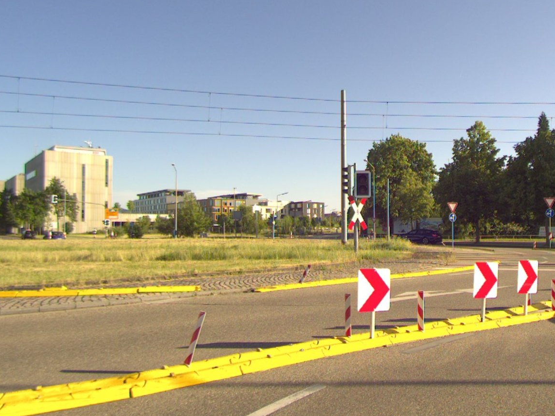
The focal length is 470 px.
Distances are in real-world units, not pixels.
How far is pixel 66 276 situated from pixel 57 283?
45 cm

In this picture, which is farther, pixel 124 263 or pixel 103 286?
pixel 124 263

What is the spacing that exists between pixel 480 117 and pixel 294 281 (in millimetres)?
47907

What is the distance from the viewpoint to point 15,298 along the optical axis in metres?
9.04

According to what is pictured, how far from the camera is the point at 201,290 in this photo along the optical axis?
9647mm

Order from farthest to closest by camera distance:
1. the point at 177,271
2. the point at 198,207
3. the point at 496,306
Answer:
the point at 198,207 → the point at 177,271 → the point at 496,306

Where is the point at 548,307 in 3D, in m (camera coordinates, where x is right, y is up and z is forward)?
(4.39, -1.57, 7.12)

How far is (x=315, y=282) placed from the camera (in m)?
10.9

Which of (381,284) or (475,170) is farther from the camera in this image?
(475,170)

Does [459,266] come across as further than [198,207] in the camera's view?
No

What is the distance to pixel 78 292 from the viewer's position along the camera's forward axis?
30.5ft

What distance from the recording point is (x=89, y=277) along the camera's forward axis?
35.3ft

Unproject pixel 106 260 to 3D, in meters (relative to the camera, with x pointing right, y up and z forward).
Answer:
(-5.20, -1.58, 15.75)

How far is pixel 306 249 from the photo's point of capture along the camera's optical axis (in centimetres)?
1748

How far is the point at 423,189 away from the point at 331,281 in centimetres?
4997

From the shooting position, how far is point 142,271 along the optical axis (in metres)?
11.4

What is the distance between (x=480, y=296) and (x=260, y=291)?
4647 mm

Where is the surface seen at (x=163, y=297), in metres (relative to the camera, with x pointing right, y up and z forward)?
(-2.05, -1.59, 9.19)

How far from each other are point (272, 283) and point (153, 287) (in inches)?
93.3

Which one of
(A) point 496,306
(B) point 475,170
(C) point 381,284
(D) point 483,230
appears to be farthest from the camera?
(D) point 483,230

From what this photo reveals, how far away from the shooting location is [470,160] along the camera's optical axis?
1989 inches

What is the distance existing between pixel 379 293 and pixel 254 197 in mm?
39641

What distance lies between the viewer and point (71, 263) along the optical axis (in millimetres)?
14879
